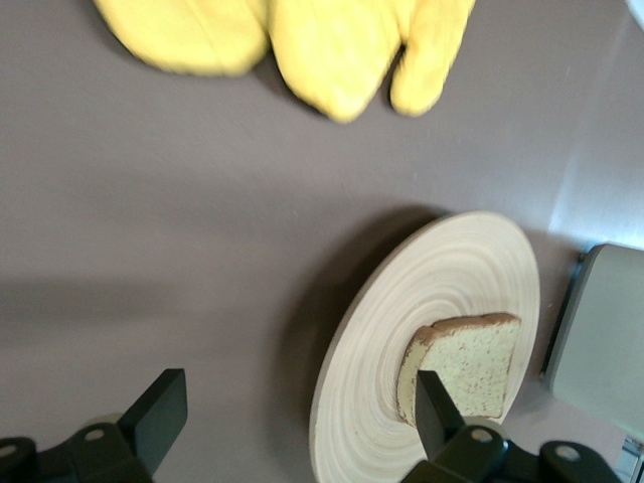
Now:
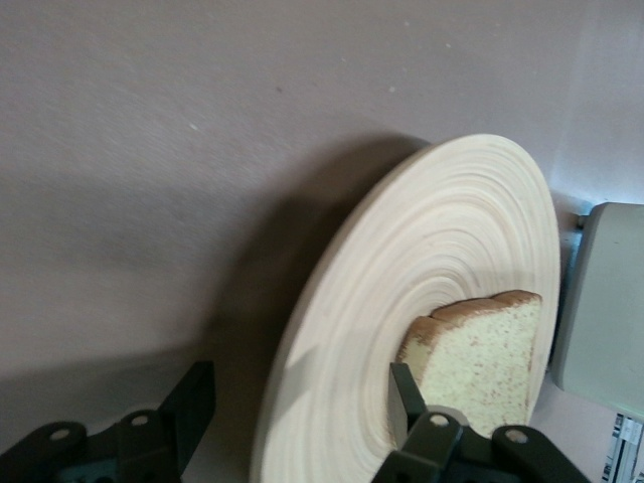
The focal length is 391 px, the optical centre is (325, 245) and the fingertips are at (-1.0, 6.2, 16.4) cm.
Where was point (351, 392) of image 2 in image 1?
[372, 370]
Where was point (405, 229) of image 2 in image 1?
[415, 270]
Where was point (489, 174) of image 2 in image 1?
[480, 236]
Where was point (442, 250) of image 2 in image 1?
[443, 282]
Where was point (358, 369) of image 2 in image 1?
[377, 357]
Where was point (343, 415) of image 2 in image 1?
[366, 383]
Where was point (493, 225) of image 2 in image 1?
[485, 266]
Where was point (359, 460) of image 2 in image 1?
[374, 415]
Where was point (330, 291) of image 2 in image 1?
[363, 308]
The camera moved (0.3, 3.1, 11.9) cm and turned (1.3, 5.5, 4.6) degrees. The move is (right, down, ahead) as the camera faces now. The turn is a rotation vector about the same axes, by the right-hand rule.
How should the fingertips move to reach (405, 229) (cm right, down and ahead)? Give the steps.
In image 1: (415, 270)
Lens distortion: small
With the camera's turn undone = (415, 270) rotated by (-1.3, -5.5, -4.6) degrees = (378, 273)
Disparity in y = 273 − 229 = 44 px
Pixels from centre = 273 − 245 = 28 px
Depth = (focal length × move down − pixels from centre × move ahead) / disparity = (391 × 3.1 − 28 × 11.9) / 44 = (1212.1 − 333.2) / 44 = 878.9 / 44 = 20.0 cm
Right of the camera = (x − centre x) × depth / focal length = (405 − 325) × 20.0 / 391 = 4.1 cm
Down from the camera = (y − centre y) × depth / focal length = (229 − 245) × 20.0 / 391 = -0.8 cm
From the fingertips = (right, down, depth) − fingertips = (4.1, -0.8, 20.0) − (-1.0, 6.2, 16.4) = (5.1, -7.0, 3.6) cm
Would the fingertips close on that exact spot? no
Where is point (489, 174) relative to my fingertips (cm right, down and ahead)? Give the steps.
In image 1: (480, 236)
Lens distortion: small
With the camera's turn undone = (480, 236) rotated by (-1.3, -5.5, -4.6) degrees = (437, 234)
Disparity in y = 234 − 174 = 60 px
Pixels from centre = 234 − 245 = -11 px
Depth = (focal length × move down − pixels from centre × move ahead) / disparity = (391 × 3.1 − (-11) × 11.9) / 60 = (1212.1 − (-130.9)) / 60 = 1343 / 60 = 22.4 cm
Right of the camera = (x − centre x) × depth / focal length = (489 − 325) × 22.4 / 391 = 9.4 cm
Down from the camera = (y − centre y) × depth / focal length = (174 − 245) × 22.4 / 391 = -4.1 cm
From the fingertips = (right, down, depth) − fingertips = (9.4, -4.1, 22.4) − (-1.0, 6.2, 16.4) = (10.4, -10.3, 6.0) cm
Would the fingertips close on that exact spot? no
